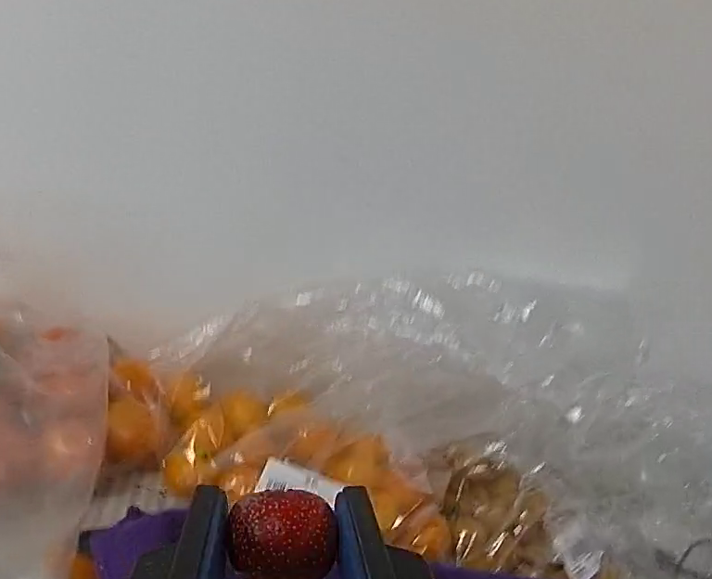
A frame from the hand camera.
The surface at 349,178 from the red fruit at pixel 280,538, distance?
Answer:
253 millimetres.
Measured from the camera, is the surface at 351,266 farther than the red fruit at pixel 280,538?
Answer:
Yes.
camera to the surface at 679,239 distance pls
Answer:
371 millimetres.
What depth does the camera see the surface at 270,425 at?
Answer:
301 millimetres.
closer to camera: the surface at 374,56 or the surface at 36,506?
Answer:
The surface at 36,506.
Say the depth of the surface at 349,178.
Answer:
328 millimetres.
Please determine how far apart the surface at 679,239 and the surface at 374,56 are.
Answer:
252 millimetres.
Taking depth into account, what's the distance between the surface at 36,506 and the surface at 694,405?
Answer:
403 millimetres.
